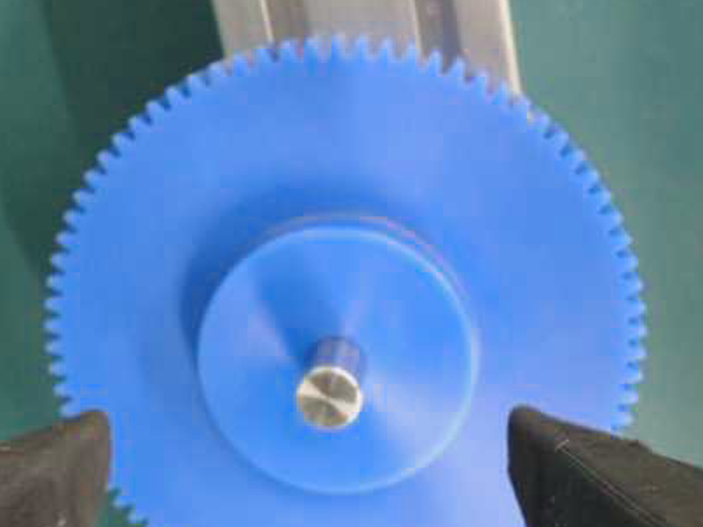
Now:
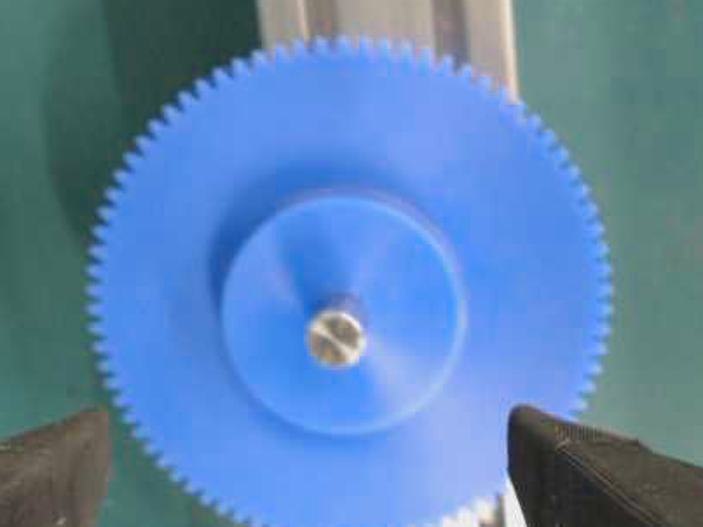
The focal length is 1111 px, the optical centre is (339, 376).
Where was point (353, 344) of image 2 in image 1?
[349, 400]
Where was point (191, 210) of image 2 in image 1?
[153, 249]
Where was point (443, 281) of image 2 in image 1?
[450, 315]
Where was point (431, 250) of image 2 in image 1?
[434, 281]
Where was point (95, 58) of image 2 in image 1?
[40, 69]
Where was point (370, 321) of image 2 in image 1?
[367, 367]
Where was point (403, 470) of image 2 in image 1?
[417, 525]
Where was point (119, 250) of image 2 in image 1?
[76, 298]
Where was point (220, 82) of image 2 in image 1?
[176, 101]
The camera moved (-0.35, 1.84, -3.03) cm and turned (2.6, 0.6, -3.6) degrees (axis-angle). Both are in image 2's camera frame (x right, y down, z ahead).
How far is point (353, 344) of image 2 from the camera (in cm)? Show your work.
In image 1: (349, 400)
Lens distortion: small
Without the rotation = (349, 400) rotated by (-2.6, -0.6, 3.6) degrees = (334, 451)
Parallax in y = 451 - 344 = 107 px
Pixels from centre = 451 - 376 = 75 px
Depth = (focal length * move down - pixels from centre * move ahead) / parallax = (1111 * 1.84 - 75 * (-3.03)) / 107 = (2044.24 - (-227.25)) / 107 = 2271.49 / 107 = 21.2 cm
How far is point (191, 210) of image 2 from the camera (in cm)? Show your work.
In image 1: (153, 249)
Lens distortion: small
Without the rotation = (153, 249) rotated by (-2.6, -0.6, 3.6) degrees = (149, 288)
Parallax in y = 288 - 210 = 78 px
Pixels from centre = 288 - 376 = -88 px
Depth = (focal length * move down - pixels from centre * move ahead) / parallax = (1111 * 1.84 - (-88) * (-3.03)) / 78 = (2044.24 - 266.64) / 78 = 1777.6 / 78 = 22.8 cm
